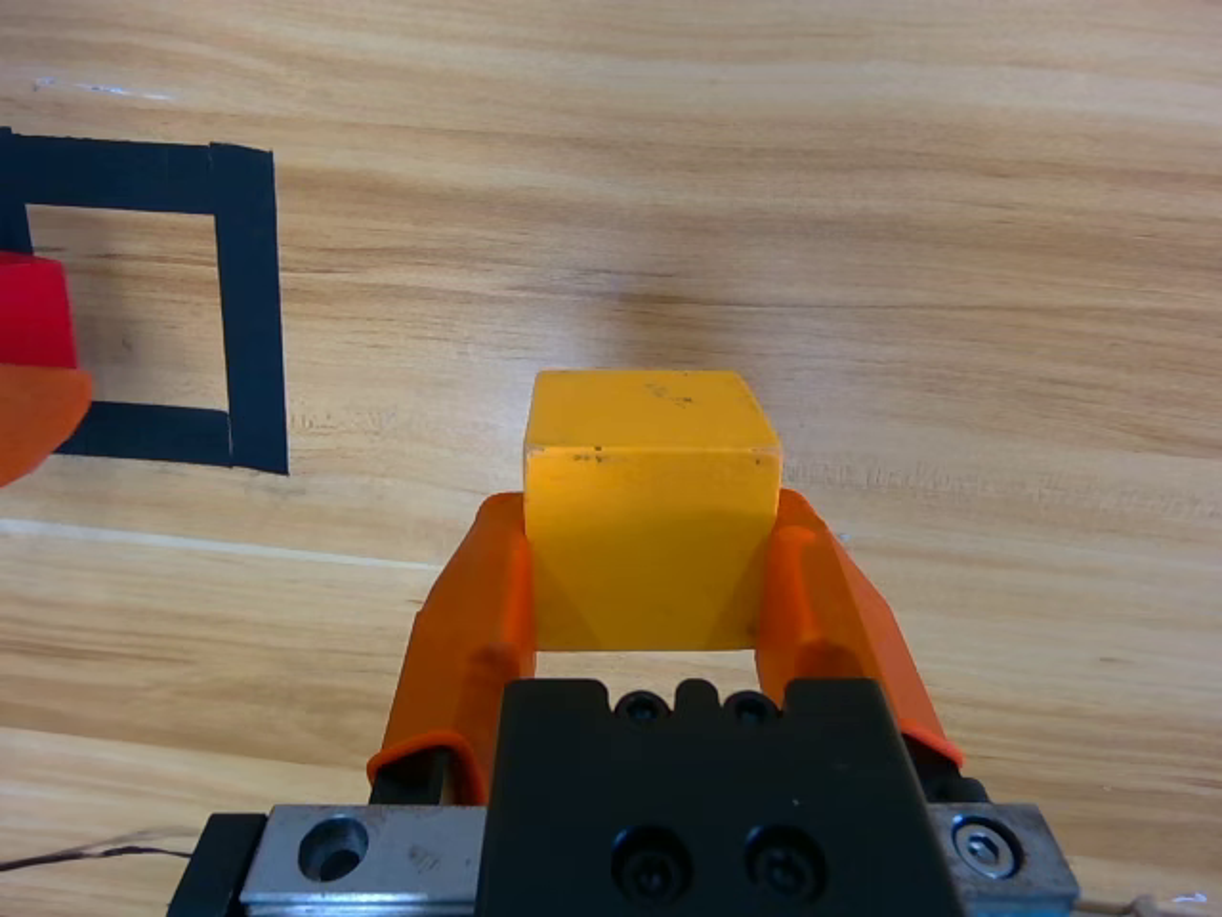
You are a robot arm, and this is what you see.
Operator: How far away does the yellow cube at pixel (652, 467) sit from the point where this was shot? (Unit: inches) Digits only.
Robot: 4.7
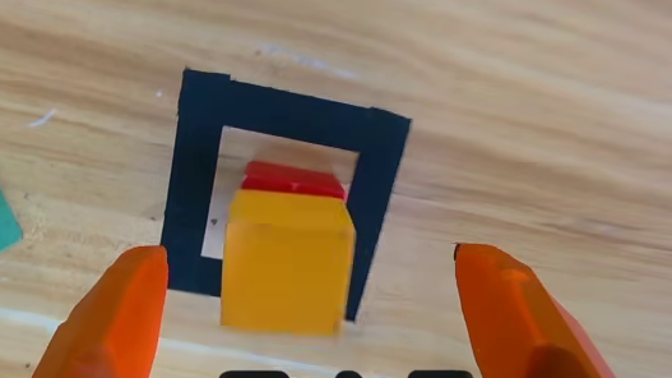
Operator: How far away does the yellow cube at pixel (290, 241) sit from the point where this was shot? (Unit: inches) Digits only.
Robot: 6.1
